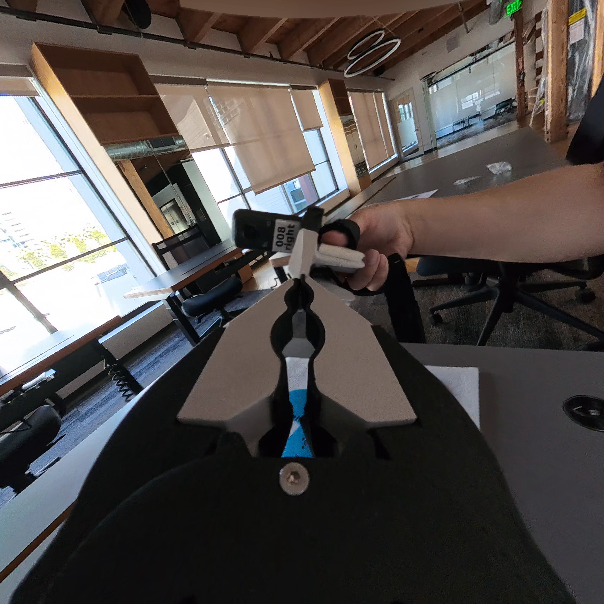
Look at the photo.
From this vantage point, how far off is the blue disc located at x=297, y=403?
Options: 1 foot | 2 feet | 11 feet | 5 feet
Answer: 1 foot
From this vantage point, how far off is the spot at x=8, y=259?
Options: 17 feet | 84 feet | 8 feet | 38 feet
Answer: 8 feet
From this vantage point, how far off is the spot at x=159, y=225?
Options: 9 feet | 5 feet
Answer: 9 feet
From this vantage point, how far off is the spot at x=173, y=198?
Options: 17 feet | 10 feet
Answer: 10 feet
